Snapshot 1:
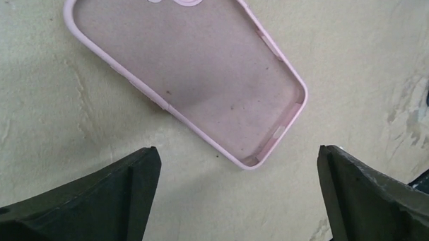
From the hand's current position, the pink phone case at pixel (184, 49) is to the left.
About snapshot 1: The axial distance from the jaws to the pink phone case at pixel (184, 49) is 60 mm.
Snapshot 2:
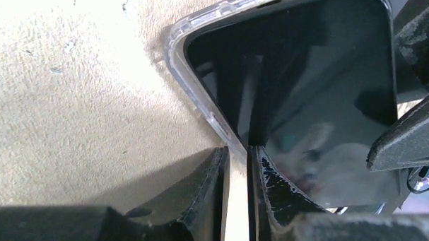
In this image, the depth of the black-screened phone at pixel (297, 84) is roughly 116 mm.
